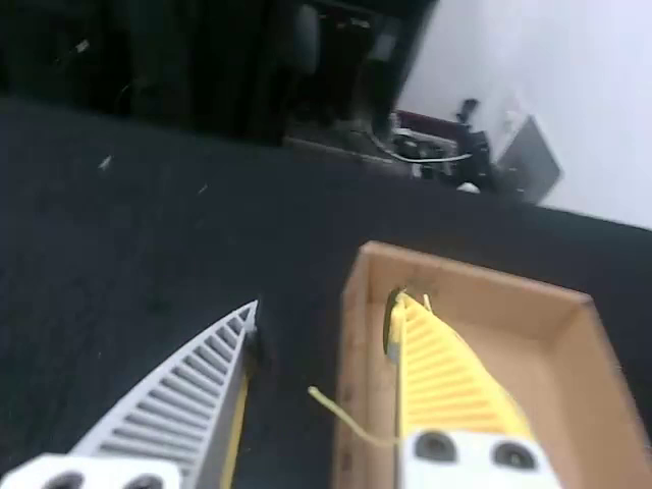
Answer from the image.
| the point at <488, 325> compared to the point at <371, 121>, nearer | the point at <488, 325> |
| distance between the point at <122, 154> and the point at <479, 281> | 0.29m |
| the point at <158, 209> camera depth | 0.35m |
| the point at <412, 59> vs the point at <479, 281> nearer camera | the point at <479, 281> |
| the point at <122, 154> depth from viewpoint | 0.38m |
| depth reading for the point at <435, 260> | 0.30m |
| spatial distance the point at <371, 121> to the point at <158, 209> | 1.48m |
